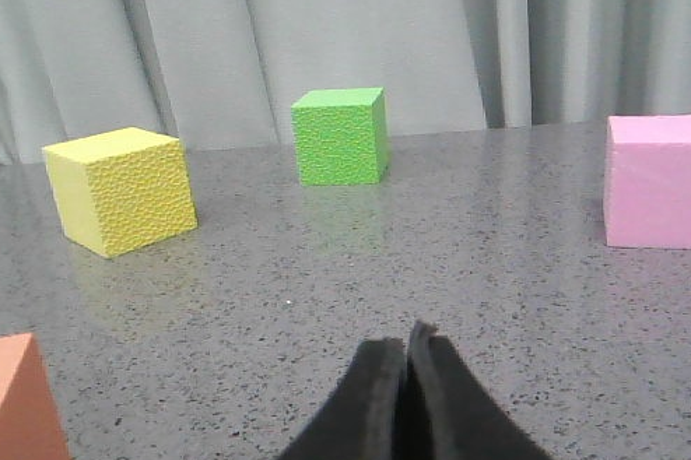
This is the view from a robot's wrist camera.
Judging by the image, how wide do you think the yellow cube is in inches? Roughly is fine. 3
